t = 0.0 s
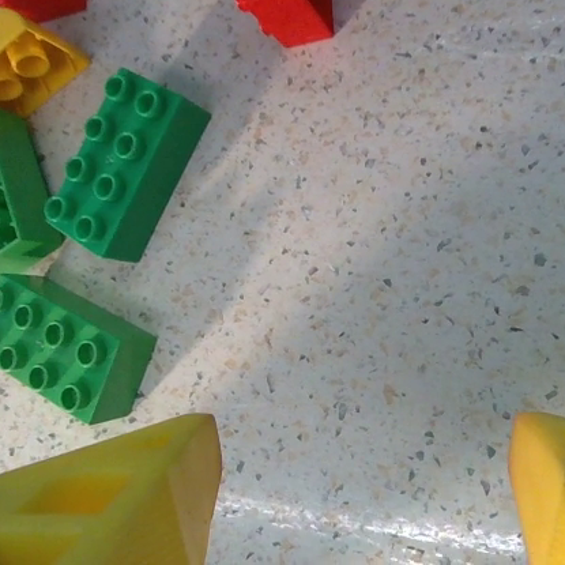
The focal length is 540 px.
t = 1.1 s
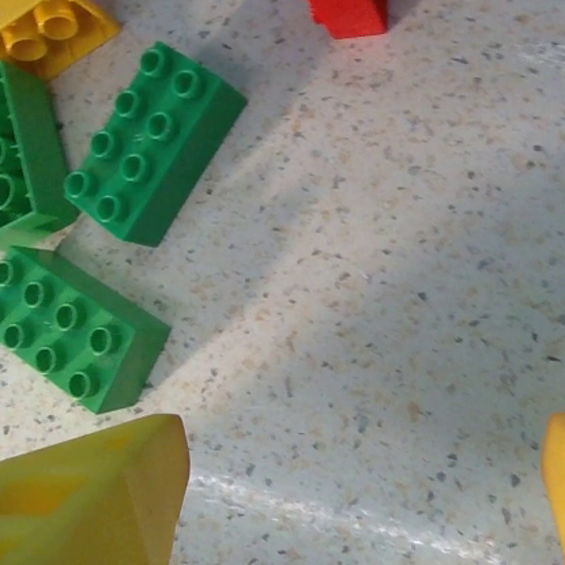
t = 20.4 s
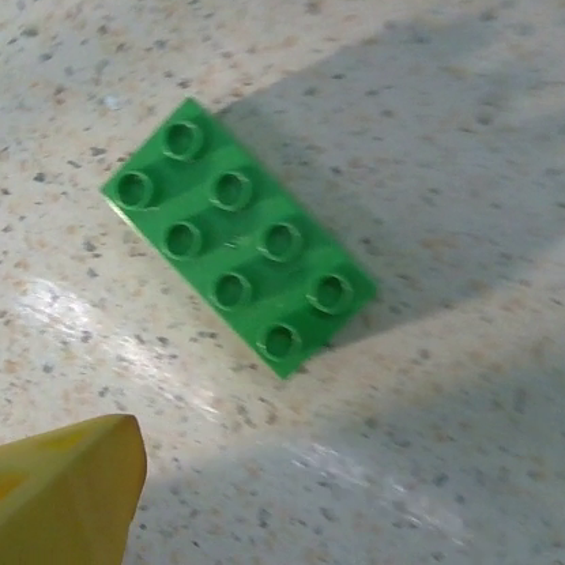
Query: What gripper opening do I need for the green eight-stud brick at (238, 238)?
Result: 3 cm
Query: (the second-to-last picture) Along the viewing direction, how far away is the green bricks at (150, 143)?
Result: 18 cm
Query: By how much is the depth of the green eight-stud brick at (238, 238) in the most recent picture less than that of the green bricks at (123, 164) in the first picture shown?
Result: 6 cm
